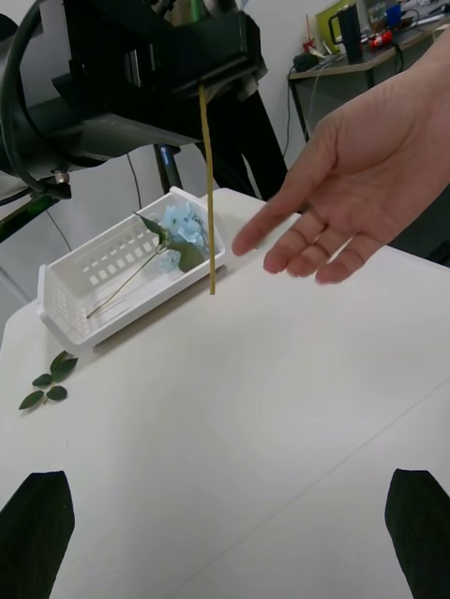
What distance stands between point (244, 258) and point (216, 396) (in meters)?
0.326

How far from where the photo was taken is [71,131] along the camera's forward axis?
22.0 cm

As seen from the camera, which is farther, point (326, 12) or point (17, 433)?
point (326, 12)

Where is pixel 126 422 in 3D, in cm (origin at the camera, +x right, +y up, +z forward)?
(-13.2, -17.1, 51.6)

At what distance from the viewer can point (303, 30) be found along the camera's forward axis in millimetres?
2181

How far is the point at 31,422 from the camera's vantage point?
60.4cm

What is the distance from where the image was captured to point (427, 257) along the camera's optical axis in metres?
1.587

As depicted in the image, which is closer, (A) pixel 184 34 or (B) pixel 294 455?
(A) pixel 184 34

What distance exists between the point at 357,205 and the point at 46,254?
2.287 meters

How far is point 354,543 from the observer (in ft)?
0.983

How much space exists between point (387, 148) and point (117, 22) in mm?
179

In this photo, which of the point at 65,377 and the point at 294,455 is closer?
the point at 294,455

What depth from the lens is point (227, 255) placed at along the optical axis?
0.711 meters

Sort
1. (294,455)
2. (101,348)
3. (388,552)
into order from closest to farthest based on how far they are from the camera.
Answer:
(388,552) < (294,455) < (101,348)

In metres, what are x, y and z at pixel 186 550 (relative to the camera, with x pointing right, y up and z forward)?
(-0.033, -0.240, 0.350)

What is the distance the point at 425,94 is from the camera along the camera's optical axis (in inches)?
8.97

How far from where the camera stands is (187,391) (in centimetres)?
51.4

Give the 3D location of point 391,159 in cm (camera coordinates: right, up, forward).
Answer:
(11.7, 9.7, 25.1)

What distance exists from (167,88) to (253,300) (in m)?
0.429

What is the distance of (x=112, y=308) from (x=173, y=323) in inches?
7.44

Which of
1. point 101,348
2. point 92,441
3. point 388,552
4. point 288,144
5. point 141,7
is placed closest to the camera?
point 141,7

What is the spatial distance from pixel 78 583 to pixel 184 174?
7.348 feet

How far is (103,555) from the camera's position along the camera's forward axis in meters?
0.379
